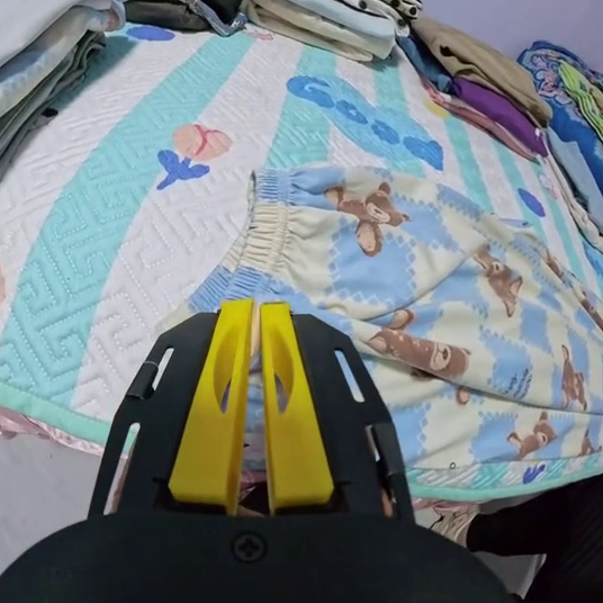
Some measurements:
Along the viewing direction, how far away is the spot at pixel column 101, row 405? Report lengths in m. 0.233 m
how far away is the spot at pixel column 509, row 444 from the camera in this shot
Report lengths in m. 0.374 m
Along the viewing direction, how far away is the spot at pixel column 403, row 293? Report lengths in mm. 328 mm
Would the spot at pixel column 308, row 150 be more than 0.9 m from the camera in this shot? no
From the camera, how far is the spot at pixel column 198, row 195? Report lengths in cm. 32.3 cm
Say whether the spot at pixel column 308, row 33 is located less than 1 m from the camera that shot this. yes
